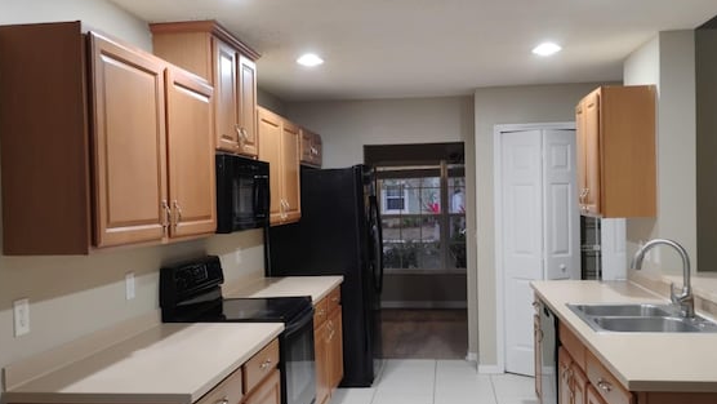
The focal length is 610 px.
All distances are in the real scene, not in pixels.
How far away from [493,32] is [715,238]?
79.2 inches

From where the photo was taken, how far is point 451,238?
8064 millimetres

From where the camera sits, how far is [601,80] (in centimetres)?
492

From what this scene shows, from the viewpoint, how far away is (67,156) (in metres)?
1.91

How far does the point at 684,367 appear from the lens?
2.04 metres

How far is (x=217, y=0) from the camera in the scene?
2.72 m

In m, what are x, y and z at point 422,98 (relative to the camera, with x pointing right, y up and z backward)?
(0.57, 0.92, -5.46)

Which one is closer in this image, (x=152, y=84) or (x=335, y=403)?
(x=152, y=84)

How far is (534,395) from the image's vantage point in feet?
14.7

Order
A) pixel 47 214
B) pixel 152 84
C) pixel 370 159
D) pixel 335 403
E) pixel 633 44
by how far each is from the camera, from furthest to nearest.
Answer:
pixel 370 159 > pixel 335 403 > pixel 633 44 > pixel 152 84 > pixel 47 214

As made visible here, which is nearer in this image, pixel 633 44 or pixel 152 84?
pixel 152 84

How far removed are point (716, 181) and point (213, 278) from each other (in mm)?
3161

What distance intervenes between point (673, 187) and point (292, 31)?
2280 mm

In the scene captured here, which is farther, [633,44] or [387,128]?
[387,128]

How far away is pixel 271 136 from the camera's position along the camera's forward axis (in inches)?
157

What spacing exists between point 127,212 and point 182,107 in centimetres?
63

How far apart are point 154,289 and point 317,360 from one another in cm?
127

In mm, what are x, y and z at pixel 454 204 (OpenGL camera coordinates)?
(1264, -35, -8063)

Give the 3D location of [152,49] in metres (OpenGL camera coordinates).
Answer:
(-1.01, 0.75, -3.03)

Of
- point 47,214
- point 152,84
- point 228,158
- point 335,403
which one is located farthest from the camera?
point 335,403

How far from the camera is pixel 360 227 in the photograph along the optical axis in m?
4.65

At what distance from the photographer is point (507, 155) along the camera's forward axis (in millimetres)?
5026

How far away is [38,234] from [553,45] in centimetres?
299
